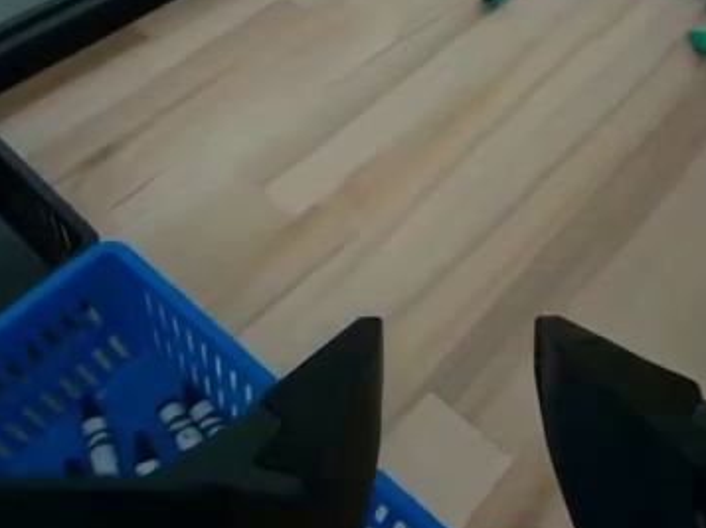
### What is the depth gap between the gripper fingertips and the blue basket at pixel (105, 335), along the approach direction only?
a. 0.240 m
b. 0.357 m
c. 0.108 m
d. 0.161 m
c

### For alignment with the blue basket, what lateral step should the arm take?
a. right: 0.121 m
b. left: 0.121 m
b

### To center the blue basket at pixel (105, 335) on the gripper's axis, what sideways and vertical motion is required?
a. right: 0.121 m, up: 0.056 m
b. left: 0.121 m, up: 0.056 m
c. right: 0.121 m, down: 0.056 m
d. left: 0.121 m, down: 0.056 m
d

